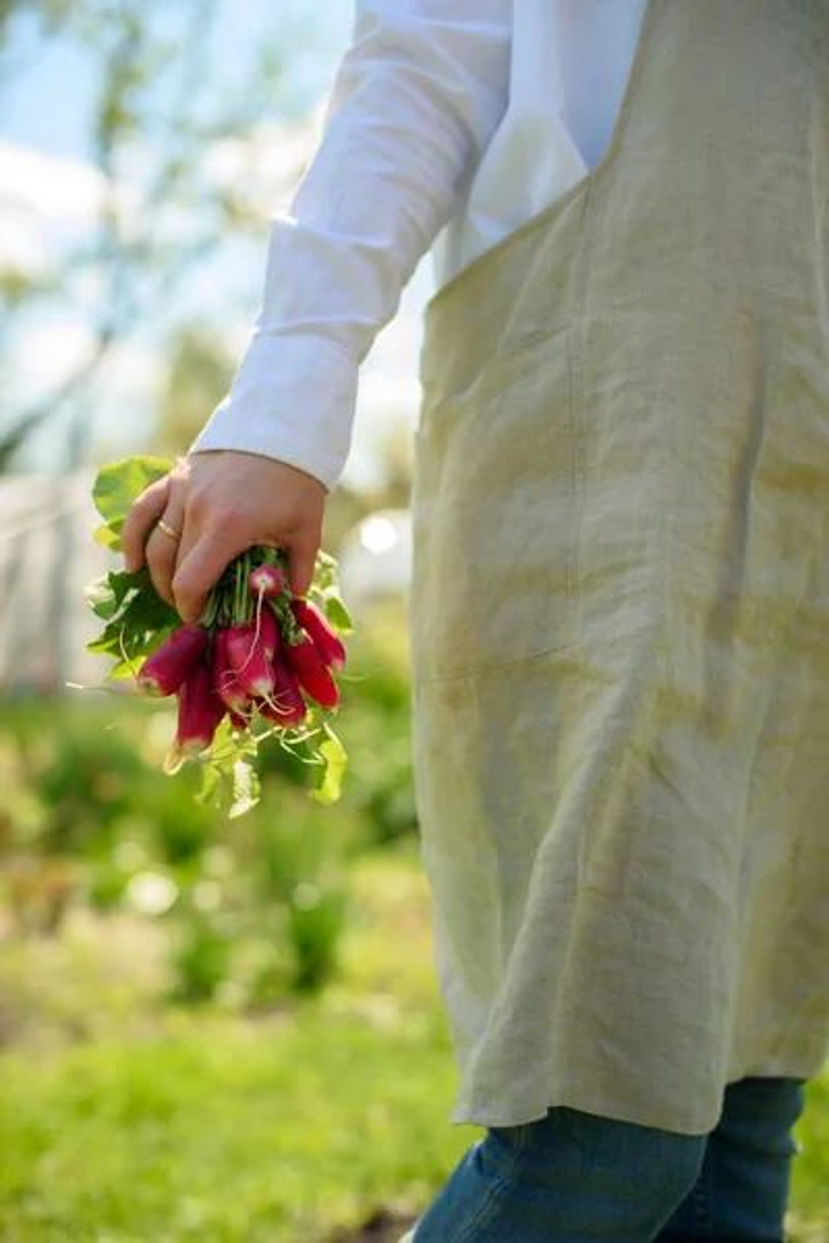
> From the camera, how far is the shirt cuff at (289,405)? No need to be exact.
Approximately 123 cm.
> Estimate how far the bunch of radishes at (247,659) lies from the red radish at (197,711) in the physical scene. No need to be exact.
My estimate is 6 cm.
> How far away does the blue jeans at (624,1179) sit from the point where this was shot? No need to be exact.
It's roughly 119 cm from the lens.
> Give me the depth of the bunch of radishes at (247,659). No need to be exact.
The depth is 122 cm.
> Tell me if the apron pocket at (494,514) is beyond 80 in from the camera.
no
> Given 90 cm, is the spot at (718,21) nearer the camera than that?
no
